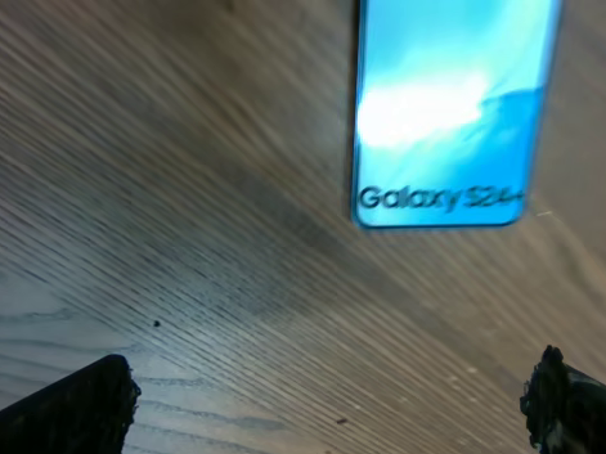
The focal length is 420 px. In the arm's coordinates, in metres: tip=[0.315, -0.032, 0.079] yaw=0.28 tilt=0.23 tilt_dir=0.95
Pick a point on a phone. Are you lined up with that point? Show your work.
Phone: at (453, 53)
Where the gripper would land: (299, 247)
Error right in the picture ≈ 0.058 m
Error up in the picture ≈ 0.077 m
Picture right, in the arm's axes = (cos(yaw), sin(yaw)) = (cos(0.28), sin(0.28)) = (0.961, 0.276)
Picture up, in the arm's axes = (-sin(yaw), cos(yaw)) = (-0.276, 0.961)
Move = error right × picture right + error up × picture up = 0.058 × (0.961, 0.276) + 0.077 × (-0.276, 0.961) = (0.034, 0.090) m
Target = tip + move = (0.315, -0.032) + (0.034, 0.090) = (0.349, 0.058) m
Distance to move = √(0.034² + 0.090²) = 0.096 m
Lined up (within 0.02 m)? 0.096 ≥ 0.02, so no
